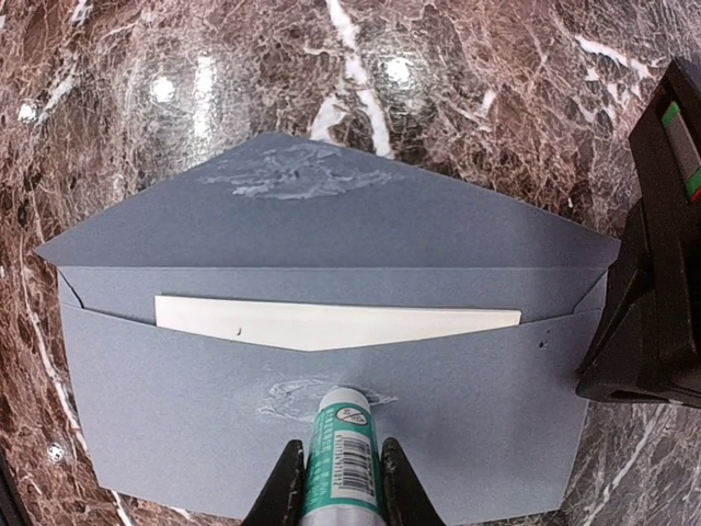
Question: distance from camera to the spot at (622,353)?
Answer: 6.8 cm.

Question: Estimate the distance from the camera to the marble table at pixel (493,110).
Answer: 11.3 cm.

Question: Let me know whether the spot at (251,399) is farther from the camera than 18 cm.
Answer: No.

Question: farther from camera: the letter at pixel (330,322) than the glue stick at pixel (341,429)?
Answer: Yes.

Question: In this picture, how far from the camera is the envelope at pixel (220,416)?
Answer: 12.7 cm.

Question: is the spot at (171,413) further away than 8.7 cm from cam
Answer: Yes.

